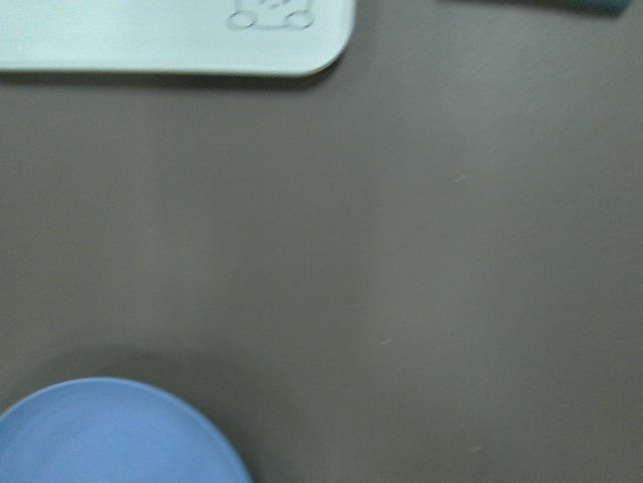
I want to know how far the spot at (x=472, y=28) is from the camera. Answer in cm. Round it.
The depth is 31 cm.
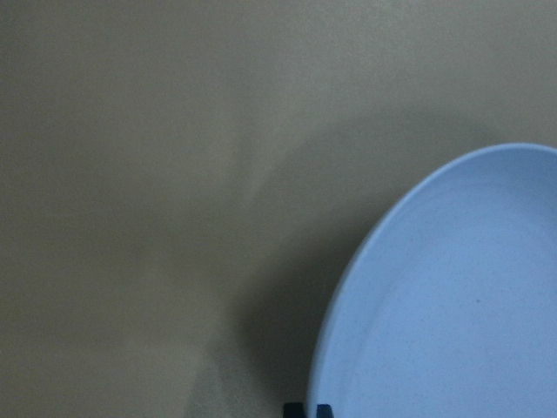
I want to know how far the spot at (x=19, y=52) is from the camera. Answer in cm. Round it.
The depth is 16 cm.
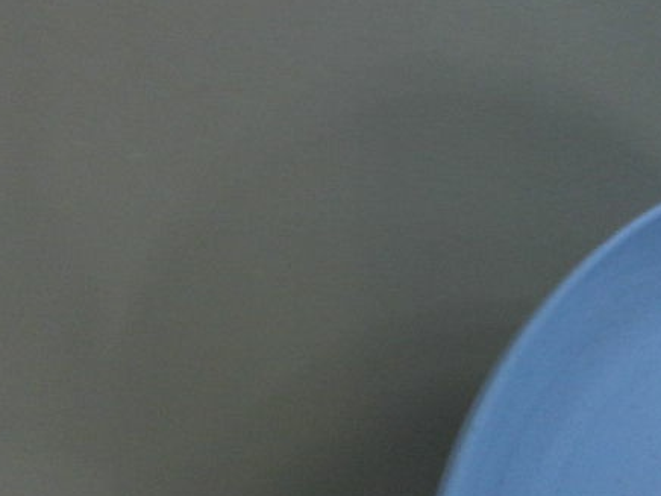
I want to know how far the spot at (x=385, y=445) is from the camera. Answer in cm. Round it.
The depth is 22 cm.
